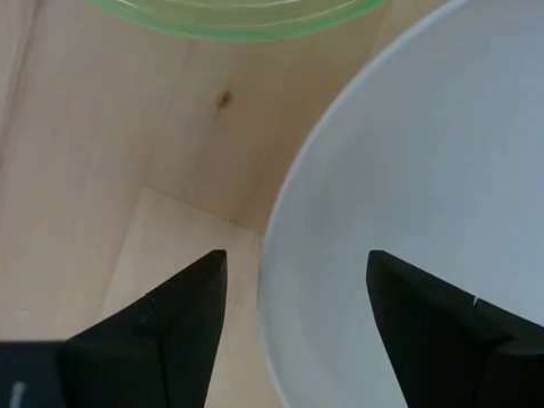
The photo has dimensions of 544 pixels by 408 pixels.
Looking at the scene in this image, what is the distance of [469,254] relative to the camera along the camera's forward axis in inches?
4.76

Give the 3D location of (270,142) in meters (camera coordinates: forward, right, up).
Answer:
(0.110, -0.001, 0.018)

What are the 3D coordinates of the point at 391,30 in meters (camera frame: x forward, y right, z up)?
(0.102, 0.033, 0.048)

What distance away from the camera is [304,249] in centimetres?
12.0

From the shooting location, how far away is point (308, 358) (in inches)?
5.16

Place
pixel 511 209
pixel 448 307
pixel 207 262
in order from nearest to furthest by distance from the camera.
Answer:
pixel 448 307 → pixel 207 262 → pixel 511 209

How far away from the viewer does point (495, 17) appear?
100 millimetres

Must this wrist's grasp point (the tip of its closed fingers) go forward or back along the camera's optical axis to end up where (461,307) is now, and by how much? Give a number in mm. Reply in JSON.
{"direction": "back", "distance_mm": 40}

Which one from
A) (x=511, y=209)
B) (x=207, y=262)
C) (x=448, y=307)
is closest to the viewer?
(x=448, y=307)

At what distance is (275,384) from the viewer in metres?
0.13

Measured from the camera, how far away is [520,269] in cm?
12.2

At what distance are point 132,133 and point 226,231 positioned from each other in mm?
41

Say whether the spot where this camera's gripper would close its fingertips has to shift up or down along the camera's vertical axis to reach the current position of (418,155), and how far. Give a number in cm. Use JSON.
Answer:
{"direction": "up", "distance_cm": 3.5}

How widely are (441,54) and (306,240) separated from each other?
0.07 m

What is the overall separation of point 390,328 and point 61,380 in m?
0.08

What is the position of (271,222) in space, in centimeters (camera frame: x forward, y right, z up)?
(11.6, 0.0, -0.6)

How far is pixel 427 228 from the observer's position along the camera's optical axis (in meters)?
0.12

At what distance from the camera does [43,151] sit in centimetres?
10.9

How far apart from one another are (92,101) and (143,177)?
2.6 centimetres

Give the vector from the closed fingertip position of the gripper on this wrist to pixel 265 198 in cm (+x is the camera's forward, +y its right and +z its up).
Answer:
(0.5, -1.1, 2.2)

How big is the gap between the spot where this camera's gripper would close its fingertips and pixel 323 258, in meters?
0.01

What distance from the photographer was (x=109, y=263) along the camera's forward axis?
119 mm

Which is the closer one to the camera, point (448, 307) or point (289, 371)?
point (448, 307)

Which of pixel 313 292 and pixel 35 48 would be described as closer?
pixel 35 48

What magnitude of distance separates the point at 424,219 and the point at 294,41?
2.67 inches

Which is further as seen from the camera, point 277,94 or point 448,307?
point 277,94

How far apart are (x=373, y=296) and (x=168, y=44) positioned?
0.09 metres
